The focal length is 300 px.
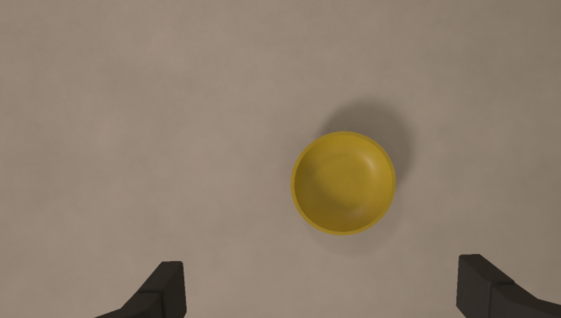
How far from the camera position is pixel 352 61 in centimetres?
24.2

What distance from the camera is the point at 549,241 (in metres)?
0.26

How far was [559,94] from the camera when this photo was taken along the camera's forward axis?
242mm

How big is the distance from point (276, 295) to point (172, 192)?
0.13 meters

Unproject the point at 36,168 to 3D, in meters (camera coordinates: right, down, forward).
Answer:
(-0.202, 0.008, 0.258)

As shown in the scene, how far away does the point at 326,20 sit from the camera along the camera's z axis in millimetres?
238

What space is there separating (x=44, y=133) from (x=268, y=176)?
18.8cm

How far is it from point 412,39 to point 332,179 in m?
0.13

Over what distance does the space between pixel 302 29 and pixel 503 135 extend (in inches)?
7.55

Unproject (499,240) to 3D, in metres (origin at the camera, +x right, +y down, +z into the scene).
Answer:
(0.193, 0.071, 0.259)

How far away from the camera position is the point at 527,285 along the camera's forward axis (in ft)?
0.86

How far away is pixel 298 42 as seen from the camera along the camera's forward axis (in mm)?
241

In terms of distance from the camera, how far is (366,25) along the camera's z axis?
23.8 centimetres

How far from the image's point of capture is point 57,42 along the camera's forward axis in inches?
9.61

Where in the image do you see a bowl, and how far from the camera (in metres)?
(343, 183), 0.251 metres
